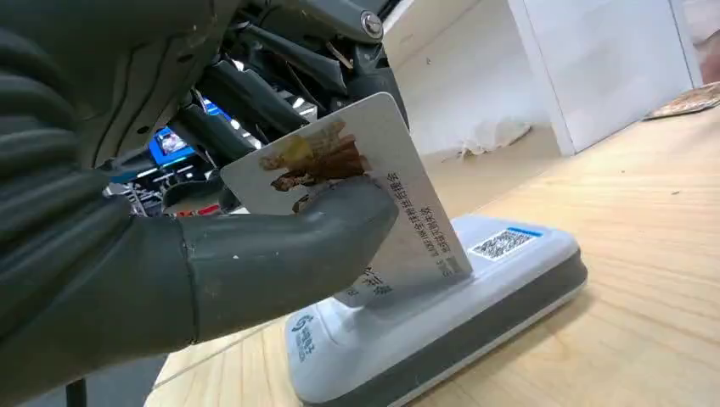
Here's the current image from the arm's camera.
> I need to know which is nearer the camera, point x=658, y=80 or point x=432, y=138. Tell me briefly.
point x=658, y=80
> Estimate the camera's range to point x=628, y=87. Answer in a sentence.
I'd estimate 34.9cm.
> Camera distance of point x=586, y=121? Answer in a sentence.
The camera is 34.0cm from point x=586, y=121.
> Can you measure point x=586, y=121 to point x=421, y=123? Tell me briefly.
About 54.4cm apart.
> Quick one: depth of point x=421, y=123? Tell me briefly.
Somewhere near 86.5cm.
